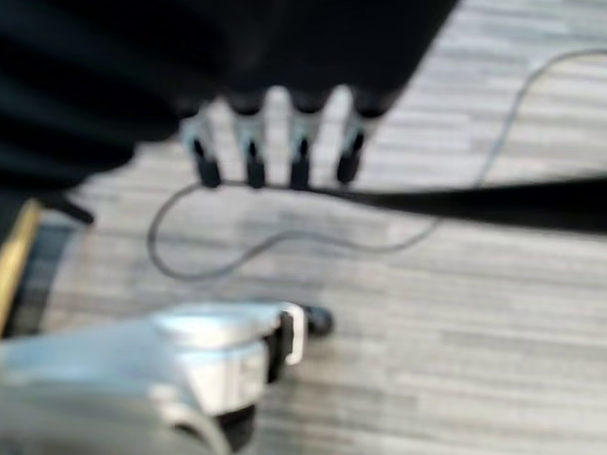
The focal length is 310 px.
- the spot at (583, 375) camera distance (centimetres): 57
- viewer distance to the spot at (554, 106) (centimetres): 76
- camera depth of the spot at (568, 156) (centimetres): 72
